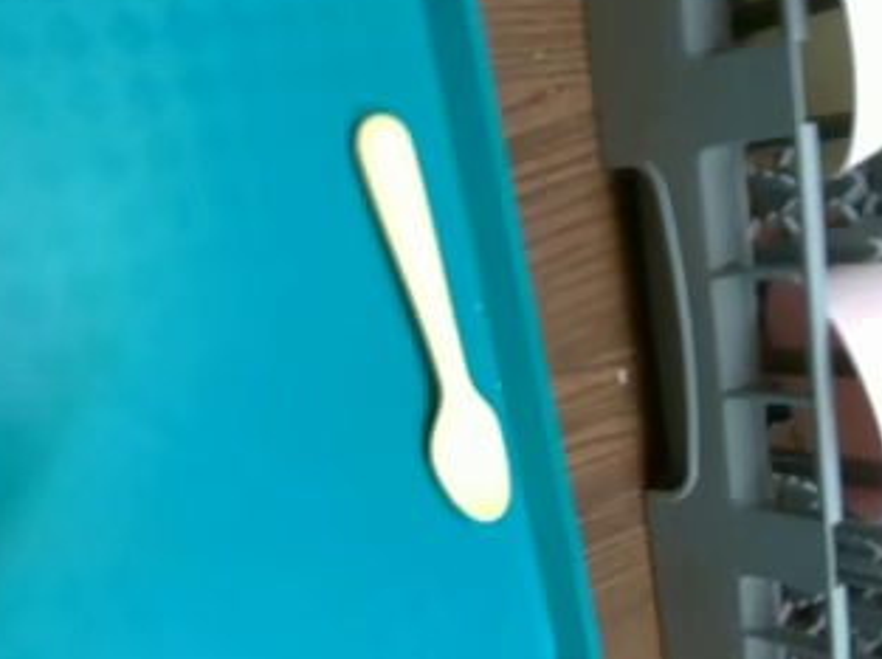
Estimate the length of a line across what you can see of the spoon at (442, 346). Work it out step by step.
True size ≈ 16.2 cm
Edges: (387, 115), (485, 523)
Size in the image = sqrt((485 - 387)^2 + (523 - 115)^2) = 420 px
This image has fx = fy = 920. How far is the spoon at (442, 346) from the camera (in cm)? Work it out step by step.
Distance = focal length * true size / size in the image = 920 * 16.2 / 420 = 35.5 cm
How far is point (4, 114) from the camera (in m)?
0.264
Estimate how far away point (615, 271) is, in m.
0.426
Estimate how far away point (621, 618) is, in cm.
45.7
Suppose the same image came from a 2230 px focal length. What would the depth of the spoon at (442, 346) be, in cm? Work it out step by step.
Distance = focal length * true size / size in the image = 2230 * 16.2 / 420 = 86.0 cm
